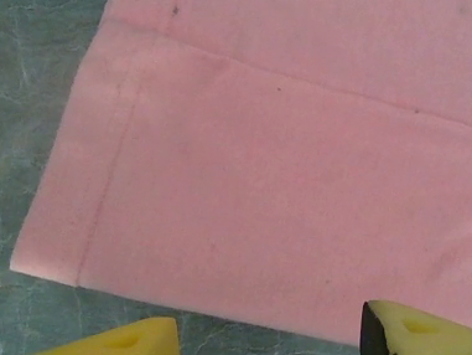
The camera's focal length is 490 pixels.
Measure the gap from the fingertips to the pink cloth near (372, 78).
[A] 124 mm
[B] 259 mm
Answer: A
